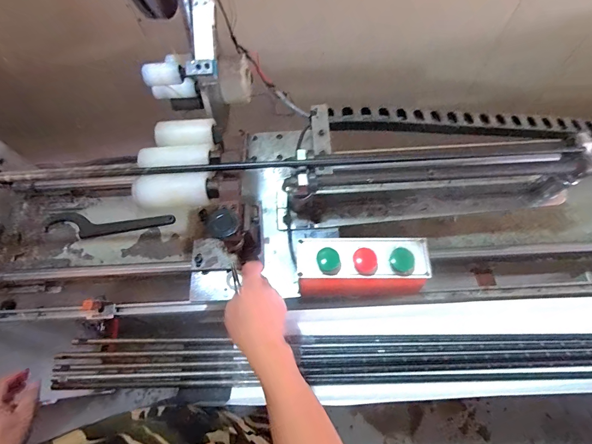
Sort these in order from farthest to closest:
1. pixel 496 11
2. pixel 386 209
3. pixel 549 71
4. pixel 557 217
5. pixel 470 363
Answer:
pixel 549 71 > pixel 496 11 > pixel 557 217 > pixel 386 209 > pixel 470 363

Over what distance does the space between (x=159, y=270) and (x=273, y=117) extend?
0.47m

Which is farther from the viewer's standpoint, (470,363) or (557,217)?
(557,217)

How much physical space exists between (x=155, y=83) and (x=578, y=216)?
95.1cm

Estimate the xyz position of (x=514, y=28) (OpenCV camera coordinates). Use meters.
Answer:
(0.719, -0.635, 1.059)

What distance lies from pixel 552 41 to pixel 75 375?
1.62 metres

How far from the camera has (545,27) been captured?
1.05 m

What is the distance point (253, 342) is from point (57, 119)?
4.083ft

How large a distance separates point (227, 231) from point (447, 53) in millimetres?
1123

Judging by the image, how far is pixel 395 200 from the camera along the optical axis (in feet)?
2.20

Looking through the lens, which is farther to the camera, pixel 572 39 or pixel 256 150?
pixel 572 39

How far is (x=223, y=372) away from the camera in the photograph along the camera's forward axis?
56.3 cm

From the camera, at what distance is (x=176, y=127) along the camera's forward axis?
0.58m

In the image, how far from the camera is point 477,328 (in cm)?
57.0

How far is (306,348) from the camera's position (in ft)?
1.86

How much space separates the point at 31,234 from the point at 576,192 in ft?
4.26

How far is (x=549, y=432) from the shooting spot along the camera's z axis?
1.09 m

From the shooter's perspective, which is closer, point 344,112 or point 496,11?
point 344,112

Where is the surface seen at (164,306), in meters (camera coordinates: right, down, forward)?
(-0.292, 0.188, 0.717)

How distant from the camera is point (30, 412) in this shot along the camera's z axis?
1.664 feet

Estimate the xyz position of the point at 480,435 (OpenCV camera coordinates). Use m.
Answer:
(0.651, 0.754, 1.139)

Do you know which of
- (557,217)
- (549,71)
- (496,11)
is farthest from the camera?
(549,71)

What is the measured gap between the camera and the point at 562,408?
1.09m
